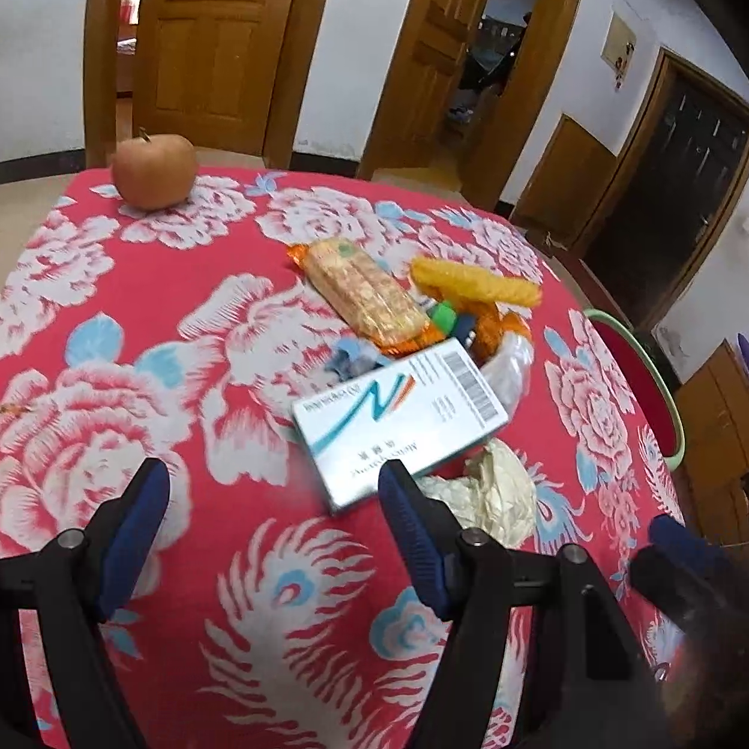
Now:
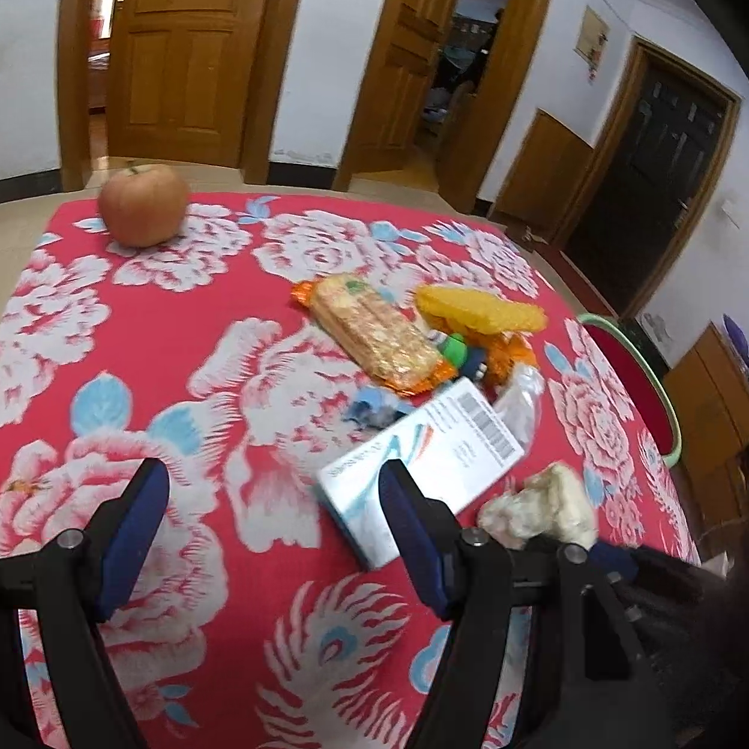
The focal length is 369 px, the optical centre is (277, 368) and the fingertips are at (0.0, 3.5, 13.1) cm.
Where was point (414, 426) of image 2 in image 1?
[395, 375]
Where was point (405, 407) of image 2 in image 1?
[387, 360]
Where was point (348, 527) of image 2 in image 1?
[317, 468]
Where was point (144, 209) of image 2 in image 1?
[154, 174]
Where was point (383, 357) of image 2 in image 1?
[369, 314]
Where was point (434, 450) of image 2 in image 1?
[413, 399]
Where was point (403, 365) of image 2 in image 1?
[388, 323]
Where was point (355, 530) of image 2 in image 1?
[323, 470]
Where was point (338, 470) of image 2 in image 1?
[313, 406]
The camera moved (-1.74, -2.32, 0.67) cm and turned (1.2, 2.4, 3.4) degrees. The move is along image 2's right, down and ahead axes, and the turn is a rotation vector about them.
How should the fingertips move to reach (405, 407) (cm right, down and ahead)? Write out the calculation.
In image 1: (387, 360)
Lens distortion: small
With the camera's turn undone = (387, 360) rotated by (-1.2, -2.4, -3.4) degrees = (370, 362)
Disparity in y = 362 - 407 = -45 px
Pixels from centre = 362 - 368 = -6 px
Depth = (focal length * move down - pixels from centre * move ahead) / disparity = (369 * (-2.32) - (-6) * 0.67) / (-45) = (-856.08 - (-4.02)) / (-45) = -852.06 / (-45) = 18.9 cm
Right of the camera ~ 6.8 cm
Down from the camera ~ 2.1 cm
Offset = (right, down, depth) - fingertips = (6.8, 2.1, 18.9) - (0.0, 3.5, 13.1) = (6.8, -1.4, 5.8) cm
Between the fingers? no
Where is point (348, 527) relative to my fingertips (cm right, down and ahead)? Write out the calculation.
In image 1: (317, 468)
Lens distortion: too large to triangulate
Estimated depth ~ 13.1 cm
Right of the camera ~ 2.7 cm
Down from the camera ~ 6.1 cm
Offset = (right, down, depth) - fingertips = (2.7, 6.1, 13.1) - (0.0, 3.5, 13.1) = (2.7, 2.6, 0.0) cm
Between the fingers? no
